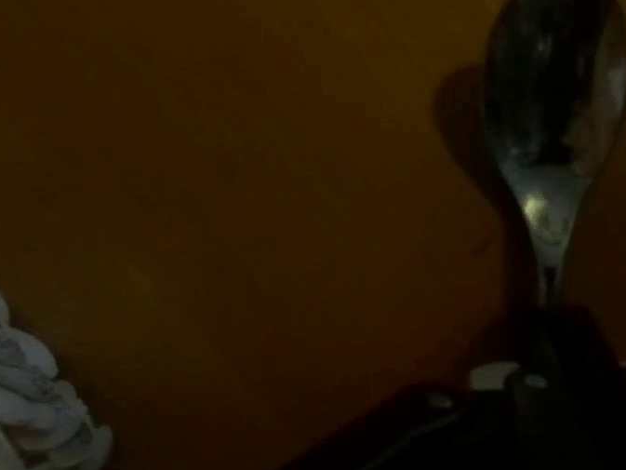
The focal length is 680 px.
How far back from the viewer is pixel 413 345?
17.0 cm

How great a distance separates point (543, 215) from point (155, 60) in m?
0.100

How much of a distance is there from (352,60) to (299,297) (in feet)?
0.195

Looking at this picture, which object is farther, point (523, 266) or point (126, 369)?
point (126, 369)

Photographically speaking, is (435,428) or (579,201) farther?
(579,201)

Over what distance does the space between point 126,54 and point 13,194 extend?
0.046m

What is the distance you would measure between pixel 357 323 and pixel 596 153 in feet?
0.233

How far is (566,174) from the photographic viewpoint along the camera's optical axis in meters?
0.147

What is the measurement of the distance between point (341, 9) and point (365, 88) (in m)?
0.019

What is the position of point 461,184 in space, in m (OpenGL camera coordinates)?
(0.036, 0.012, -0.163)

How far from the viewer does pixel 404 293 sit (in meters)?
0.169

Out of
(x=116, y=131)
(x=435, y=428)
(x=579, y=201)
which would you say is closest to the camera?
(x=435, y=428)

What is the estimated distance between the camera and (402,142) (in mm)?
165

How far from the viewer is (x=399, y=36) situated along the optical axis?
0.162 metres

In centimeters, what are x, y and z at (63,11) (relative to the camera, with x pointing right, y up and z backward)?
(-5.8, 5.3, -17.8)

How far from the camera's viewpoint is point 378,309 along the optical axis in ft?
0.560

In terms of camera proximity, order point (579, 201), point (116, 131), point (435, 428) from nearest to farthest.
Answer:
point (435, 428) < point (579, 201) < point (116, 131)

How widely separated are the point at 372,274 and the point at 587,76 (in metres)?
0.069

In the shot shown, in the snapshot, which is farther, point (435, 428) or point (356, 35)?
point (356, 35)

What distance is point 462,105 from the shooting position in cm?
16.1

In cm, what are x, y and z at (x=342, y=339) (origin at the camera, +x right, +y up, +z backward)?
(0.8, -2.6, -17.3)

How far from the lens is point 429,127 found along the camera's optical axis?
163 mm

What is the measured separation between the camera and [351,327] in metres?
0.173
